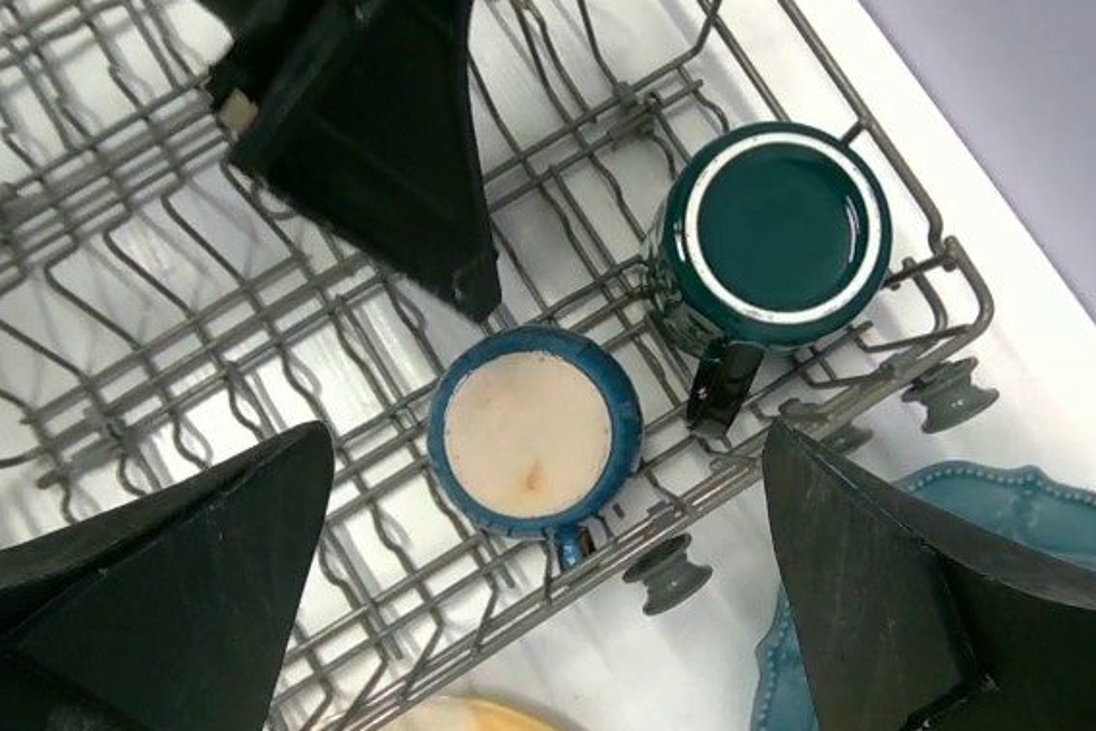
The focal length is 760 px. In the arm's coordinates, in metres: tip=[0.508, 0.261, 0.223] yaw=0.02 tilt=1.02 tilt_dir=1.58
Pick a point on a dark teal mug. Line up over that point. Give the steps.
Dark teal mug: pixel (768, 247)
Going straight down, the gripper lands at: (554, 449)
Gap right in the picture ~ 0.075 m
Gap up in the picture ~ 0.070 m
Picture right, in the arm's axes = (cos(yaw), sin(yaw)) = (cos(0.02), sin(0.02)) = (1.000, 0.020)
Picture up, in the arm's axes = (-sin(yaw), cos(yaw)) = (-0.020, 1.000)
Move = gap right * picture right + gap up * picture up = 0.075 * (1.000, 0.020) + 0.070 * (-0.020, 1.000) = (0.074, 0.072) m
Goal = tip + move = (0.508, 0.261) + (0.074, 0.072) = (0.582, 0.333) m
Distance to move = sqrt(0.074**2 + 0.072**2) = 0.103 m
Lined up already (within 0.02 m)? 0.103 >= 0.02, so no
